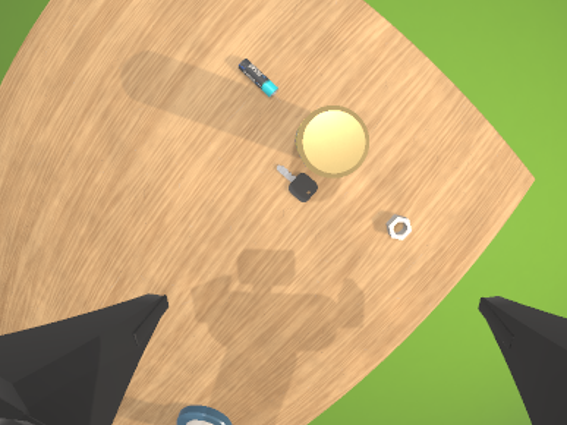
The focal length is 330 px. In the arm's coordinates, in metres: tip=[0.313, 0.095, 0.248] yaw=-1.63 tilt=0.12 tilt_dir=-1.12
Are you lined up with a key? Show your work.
Key: pixel (299, 183)
Going straight down, the gripper lands at: (299, 184)
Gap right in the picture ≈ 0.000 m
Gap up in the picture ≈ 0.001 m
Picture right, in the arm's axes = (cos(yaw), sin(yaw)) = (cos(-1.63), sin(-1.63)) = (-0.059, -0.998)
Picture up, in the arm's axes = (-sin(yaw), cos(yaw)) = (0.998, -0.059)
Move = gap right × picture right + gap up × picture up = 0.000 × (-0.059, -0.998) + 0.001 × (0.998, -0.059) = (0.001, 0.000) m
Target = tip + move = (0.313, 0.095) + (0.001, 0.000) = (0.314, 0.095) m
Length of the move = √(0.001² + 0.000²) = 0.001 m
Lined up (within 0.02 m)? 0.001 < 0.02, so yes
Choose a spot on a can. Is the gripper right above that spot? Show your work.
Can: pixel (333, 141)
Going straight down, the gripper lands at: (299, 184)
Gap right in the picture ≈ 0.020 m
Gap up in the picture ≈ 0.049 m
Picture right, in the arm's axes = (cos(yaw), sin(yaw)) = (cos(-1.63), sin(-1.63)) = (-0.059, -0.998)
Picture up, in the arm's axes = (-sin(yaw), cos(yaw)) = (0.998, -0.059)
Move = gap right × picture right + gap up × picture up = 0.020 × (-0.059, -0.998) + 0.049 × (0.998, -0.059) = (0.048, -0.023) m
Target = tip + move = (0.313, 0.095) + (0.048, -0.023) = (0.361, 0.072) m
Length of the move = √(0.048² + (-0.023)²) = 0.053 m
Lined up (within 0.02 m)? 0.053 ≥ 0.02, so no
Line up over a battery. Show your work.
Battery: pixel (258, 78)
Going straight down, the gripper lands at: (299, 184)
Gap right in the picture ≈ -0.045 m
Gap up in the picture ≈ 0.117 m
Picture right, in the arm's axes = (cos(yaw), sin(yaw)) = (cos(-1.63), sin(-1.63)) = (-0.059, -0.998)
Picture up, in the arm's axes = (-sin(yaw), cos(yaw)) = (0.998, -0.059)
Move = gap right × picture right + gap up × picture up = -0.045 × (-0.059, -0.998) + 0.117 × (0.998, -0.059) = (0.119, 0.038) m
Target = tip + move = (0.313, 0.095) + (0.119, 0.038) = (0.432, 0.133) m
Length of the move = √(0.119² + 0.038²) = 0.125 m
Lined up before moving (within 0.02 m)? 0.125 ≥ 0.02, so no
